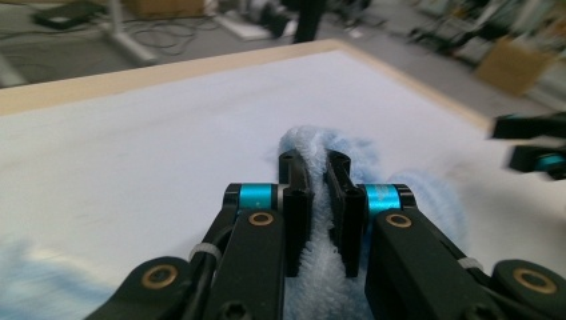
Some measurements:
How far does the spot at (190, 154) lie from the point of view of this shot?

26.1 cm

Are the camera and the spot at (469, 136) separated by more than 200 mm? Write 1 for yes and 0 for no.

1

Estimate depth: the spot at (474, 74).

266.6 cm

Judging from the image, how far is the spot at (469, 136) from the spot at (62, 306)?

47.0 cm

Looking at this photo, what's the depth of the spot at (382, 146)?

34.0 cm

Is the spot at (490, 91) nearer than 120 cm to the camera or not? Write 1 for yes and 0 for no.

0

